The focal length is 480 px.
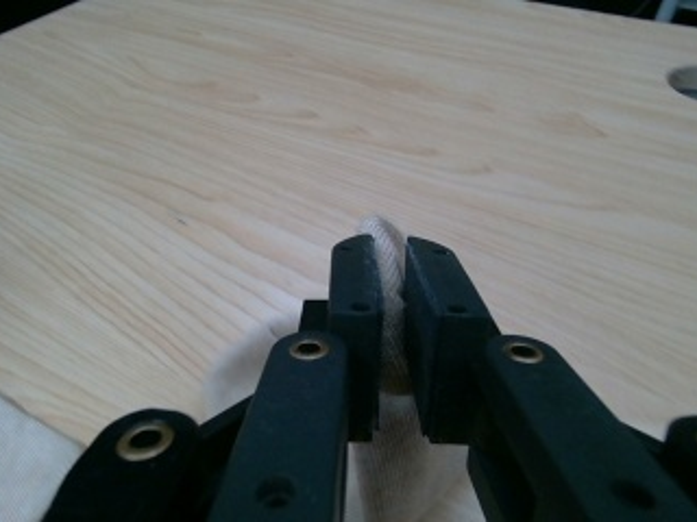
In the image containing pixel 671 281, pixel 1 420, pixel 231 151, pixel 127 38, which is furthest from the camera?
pixel 127 38

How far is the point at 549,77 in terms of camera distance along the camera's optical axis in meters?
0.32

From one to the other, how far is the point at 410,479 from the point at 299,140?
0.23m

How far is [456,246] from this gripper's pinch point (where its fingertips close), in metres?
0.12

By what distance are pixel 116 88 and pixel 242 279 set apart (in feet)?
0.74

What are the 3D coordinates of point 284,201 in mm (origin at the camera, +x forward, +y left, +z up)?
(253, 34, 32)

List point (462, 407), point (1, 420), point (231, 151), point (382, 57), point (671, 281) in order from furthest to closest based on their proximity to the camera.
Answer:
point (382, 57) > point (231, 151) > point (671, 281) > point (1, 420) > point (462, 407)

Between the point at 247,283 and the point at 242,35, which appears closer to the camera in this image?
the point at 247,283

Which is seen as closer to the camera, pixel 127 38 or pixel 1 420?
pixel 1 420

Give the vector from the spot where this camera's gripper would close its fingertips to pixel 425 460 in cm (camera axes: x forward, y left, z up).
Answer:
(-1.3, -0.7, -3.6)

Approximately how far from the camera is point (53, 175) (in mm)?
283

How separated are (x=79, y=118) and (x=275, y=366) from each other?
1.088 ft

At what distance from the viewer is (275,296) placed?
0.694ft

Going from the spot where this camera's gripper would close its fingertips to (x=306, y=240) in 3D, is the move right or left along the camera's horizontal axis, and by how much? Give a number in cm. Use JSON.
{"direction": "left", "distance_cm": 3.0}

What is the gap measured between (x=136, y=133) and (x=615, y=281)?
28.8cm

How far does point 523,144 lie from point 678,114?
103 mm

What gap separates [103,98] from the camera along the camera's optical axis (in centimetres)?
34.0

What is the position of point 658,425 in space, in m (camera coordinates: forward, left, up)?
(0.163, -0.108, -0.057)

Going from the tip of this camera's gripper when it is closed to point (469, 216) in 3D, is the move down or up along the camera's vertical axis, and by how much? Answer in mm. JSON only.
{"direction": "up", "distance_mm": 29}

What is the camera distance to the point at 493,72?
13.05 inches

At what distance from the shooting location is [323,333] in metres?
0.07

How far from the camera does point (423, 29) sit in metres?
0.39

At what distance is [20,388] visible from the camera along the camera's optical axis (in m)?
0.19

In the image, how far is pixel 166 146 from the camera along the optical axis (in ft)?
0.96

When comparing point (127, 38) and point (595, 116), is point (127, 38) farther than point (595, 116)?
Yes

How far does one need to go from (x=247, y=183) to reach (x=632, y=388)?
207mm

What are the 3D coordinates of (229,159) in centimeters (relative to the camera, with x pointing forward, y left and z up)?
(28.1, 7.0, 6.0)
